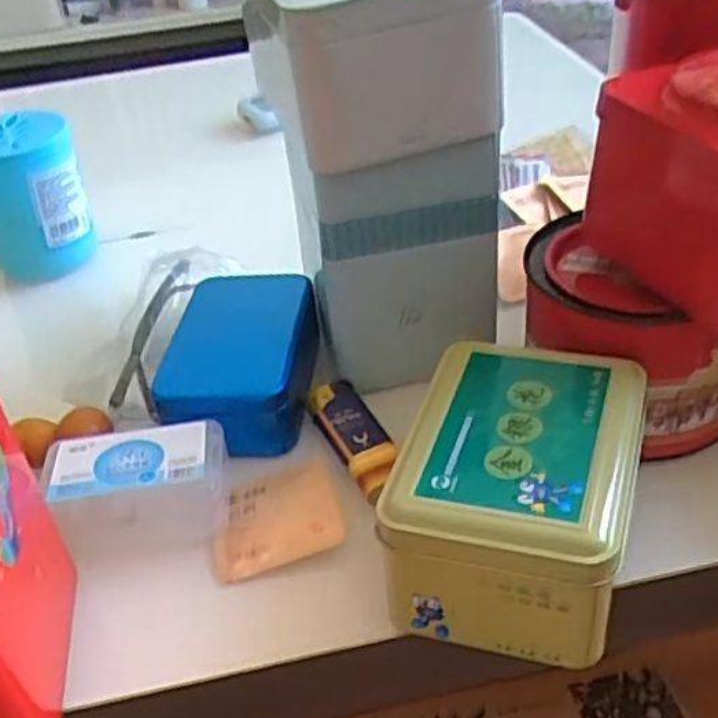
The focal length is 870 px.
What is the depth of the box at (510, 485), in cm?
32.8
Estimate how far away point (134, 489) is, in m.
0.360
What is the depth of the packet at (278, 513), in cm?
37.1
